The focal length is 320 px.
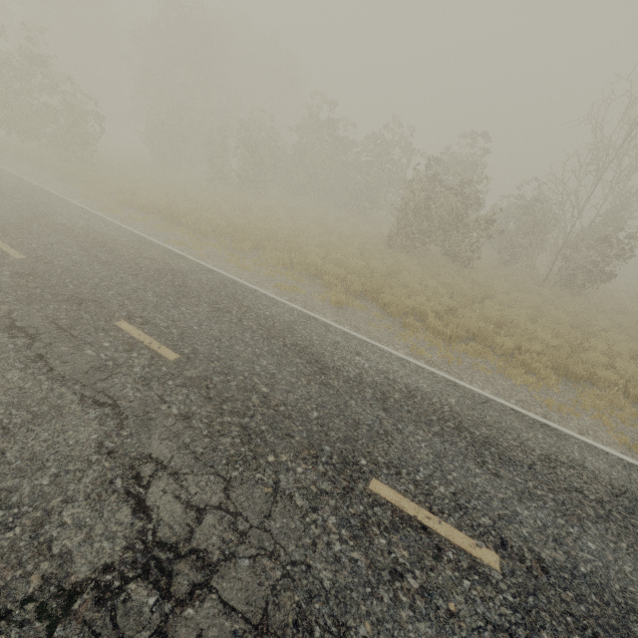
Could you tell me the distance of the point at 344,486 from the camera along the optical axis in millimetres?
3785

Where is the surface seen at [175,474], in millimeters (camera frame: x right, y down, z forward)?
(-1565, 1696, 3490)

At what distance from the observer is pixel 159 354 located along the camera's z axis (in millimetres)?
5164

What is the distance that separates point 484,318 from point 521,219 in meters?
12.1

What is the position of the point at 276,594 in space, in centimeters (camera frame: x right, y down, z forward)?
(-37, 238, 275)

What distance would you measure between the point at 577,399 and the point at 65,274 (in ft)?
38.8

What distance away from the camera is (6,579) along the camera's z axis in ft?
8.20

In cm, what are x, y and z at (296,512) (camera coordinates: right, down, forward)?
(-24, 207, 340)

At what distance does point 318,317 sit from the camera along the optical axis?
26.0 feet

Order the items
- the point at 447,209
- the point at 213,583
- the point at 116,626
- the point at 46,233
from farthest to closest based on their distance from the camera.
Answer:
the point at 447,209
the point at 46,233
the point at 213,583
the point at 116,626

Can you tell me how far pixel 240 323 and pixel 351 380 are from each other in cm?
260

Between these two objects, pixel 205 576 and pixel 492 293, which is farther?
pixel 492 293

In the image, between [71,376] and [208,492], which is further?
[71,376]

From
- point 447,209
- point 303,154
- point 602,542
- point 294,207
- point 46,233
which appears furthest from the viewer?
point 303,154

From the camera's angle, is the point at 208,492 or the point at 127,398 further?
the point at 127,398

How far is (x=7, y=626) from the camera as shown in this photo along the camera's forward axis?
229cm

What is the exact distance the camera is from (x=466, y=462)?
4586 mm

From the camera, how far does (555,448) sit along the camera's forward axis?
540 cm

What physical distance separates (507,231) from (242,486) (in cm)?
2408
